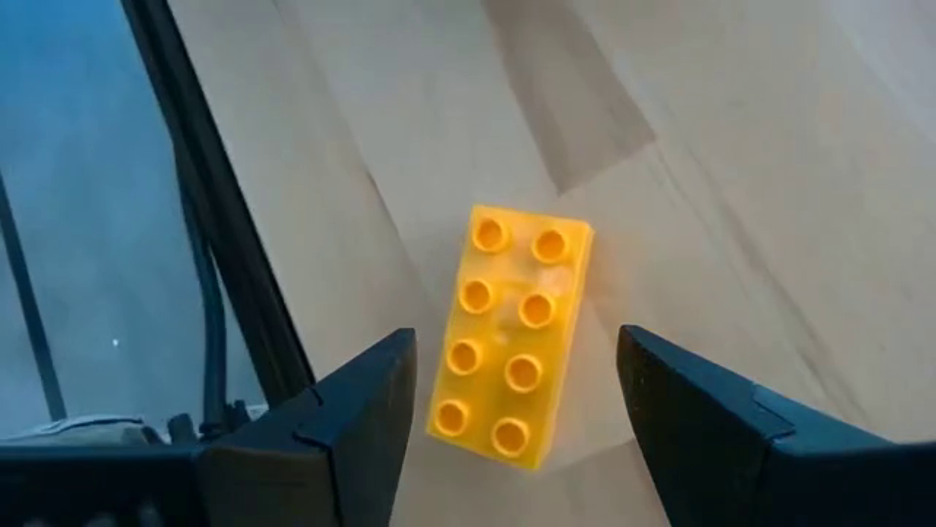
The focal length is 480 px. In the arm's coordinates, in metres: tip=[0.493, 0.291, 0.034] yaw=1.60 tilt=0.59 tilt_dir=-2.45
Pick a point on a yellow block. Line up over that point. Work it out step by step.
Yellow block: pixel (511, 335)
Where the gripper would land: (532, 342)
Gap right in the image ~ -0.005 m
Gap up in the image ~ 0.001 m
Image right, in the arm's axes = (cos(yaw), sin(yaw)) = (cos(1.60), sin(1.60)) = (-0.029, 1.000)
Image up, in the arm's axes = (-sin(yaw), cos(yaw)) = (-1.000, -0.029)
Move = gap right * image right + gap up * image up = -0.005 * (-0.029, 1.000) + 0.001 * (-1.000, -0.029) = (-0.001, -0.005) m
New position = tip + move = (0.493, 0.291) + (-0.001, -0.005) = (0.492, 0.286) m
Length of the move = sqrt((-0.001)**2 + (-0.005)**2) = 0.005 m
Lined up before moving (within 0.02 m)? 0.005 < 0.02, so yes
